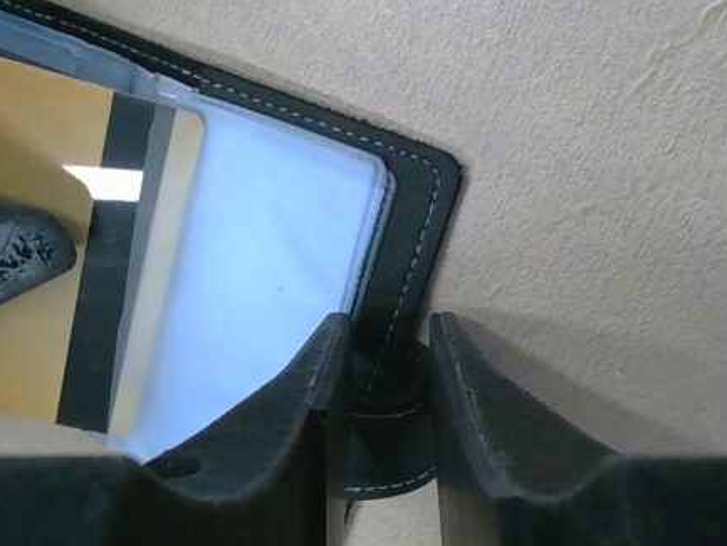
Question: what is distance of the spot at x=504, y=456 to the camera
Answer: 7.7 centimetres.

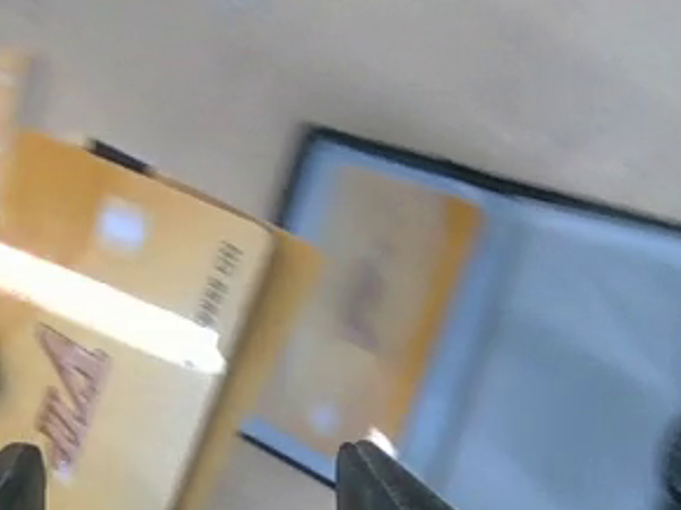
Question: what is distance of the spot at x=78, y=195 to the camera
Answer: 18.9 centimetres.

